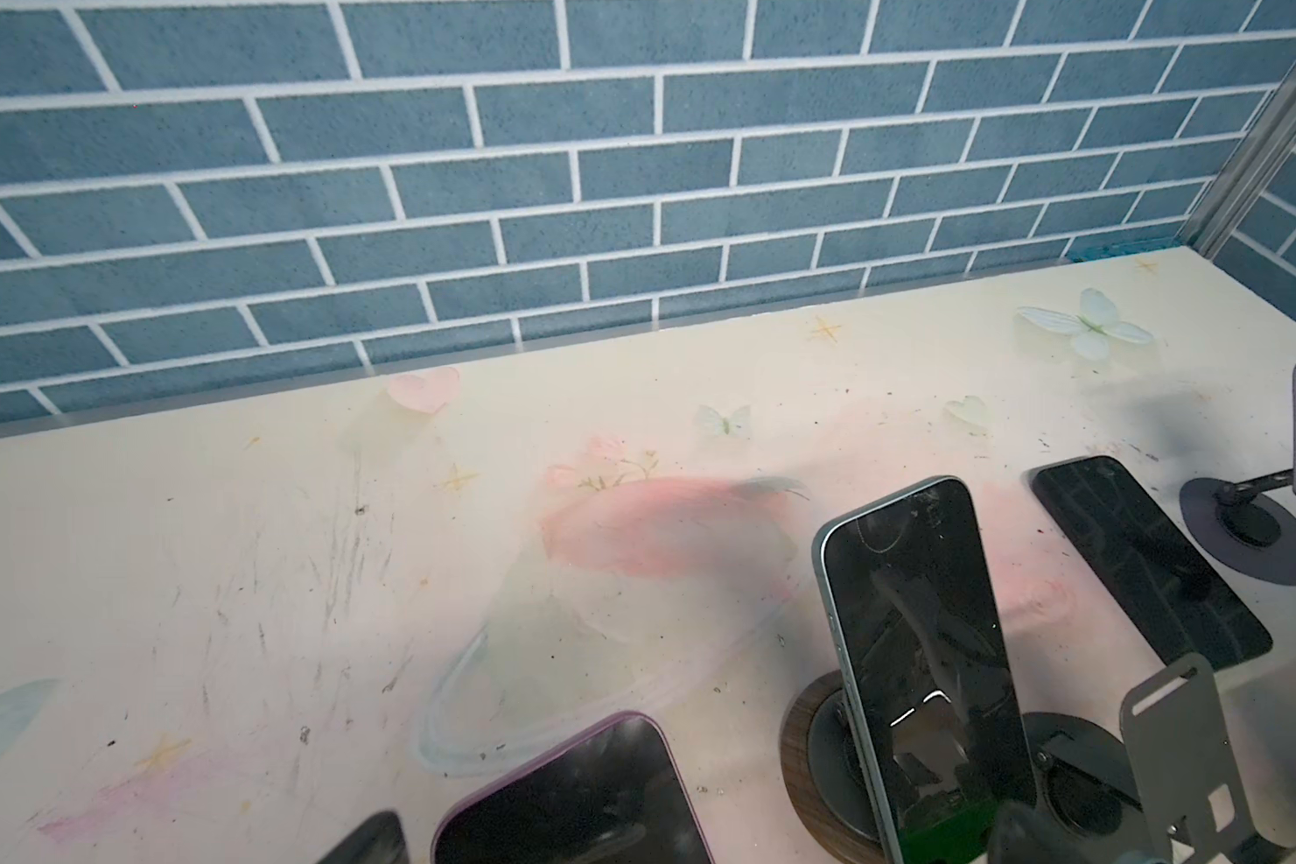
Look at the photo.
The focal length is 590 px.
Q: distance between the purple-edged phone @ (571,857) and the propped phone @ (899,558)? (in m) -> about 0.15 meters
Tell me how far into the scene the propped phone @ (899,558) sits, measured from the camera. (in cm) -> about 23 centimeters
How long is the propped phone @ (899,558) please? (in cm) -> about 15 centimeters
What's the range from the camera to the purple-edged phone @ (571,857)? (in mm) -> about 170 millimeters
